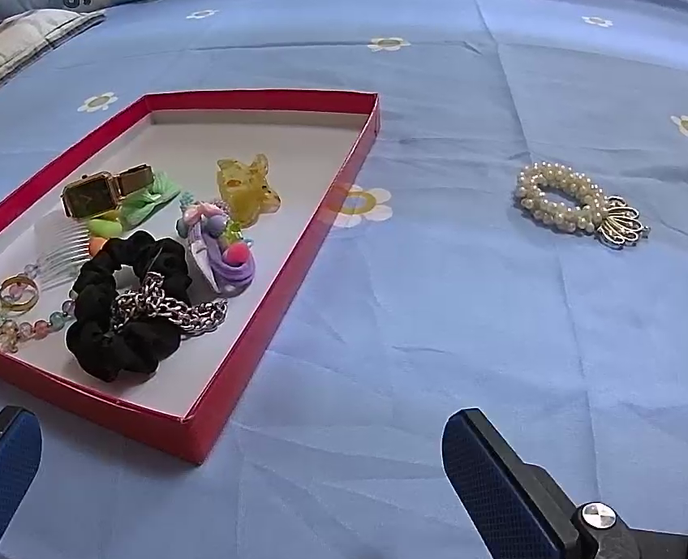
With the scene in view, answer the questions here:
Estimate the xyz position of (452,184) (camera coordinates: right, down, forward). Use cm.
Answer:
(6.9, -5.8, 30.2)

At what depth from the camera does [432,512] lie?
15.2 cm

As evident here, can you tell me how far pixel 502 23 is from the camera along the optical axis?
1.786ft

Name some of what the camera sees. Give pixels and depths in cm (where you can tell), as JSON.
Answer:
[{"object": "red tray", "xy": [268, 328], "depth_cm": 20.5}, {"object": "pearl bracelet", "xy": [565, 203]}, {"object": "black scrunchie", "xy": [122, 320], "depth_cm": 20.2}]

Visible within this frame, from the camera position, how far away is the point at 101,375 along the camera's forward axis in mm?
185

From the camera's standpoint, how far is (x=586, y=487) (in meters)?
0.154

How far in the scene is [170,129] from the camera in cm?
39.1

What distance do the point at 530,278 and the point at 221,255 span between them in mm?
153

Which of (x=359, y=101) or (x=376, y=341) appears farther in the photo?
(x=359, y=101)

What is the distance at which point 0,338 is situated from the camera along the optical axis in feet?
0.689

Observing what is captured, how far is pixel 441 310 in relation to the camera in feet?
0.736

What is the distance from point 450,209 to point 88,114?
1.220 feet

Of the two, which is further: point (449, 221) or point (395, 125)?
point (395, 125)

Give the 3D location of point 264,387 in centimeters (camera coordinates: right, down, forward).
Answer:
(-3.1, 4.3, 19.4)

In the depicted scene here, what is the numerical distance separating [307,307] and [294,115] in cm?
20.5

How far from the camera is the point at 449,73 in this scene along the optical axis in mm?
432

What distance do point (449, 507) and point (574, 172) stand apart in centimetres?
24.0

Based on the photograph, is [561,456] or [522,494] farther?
[561,456]
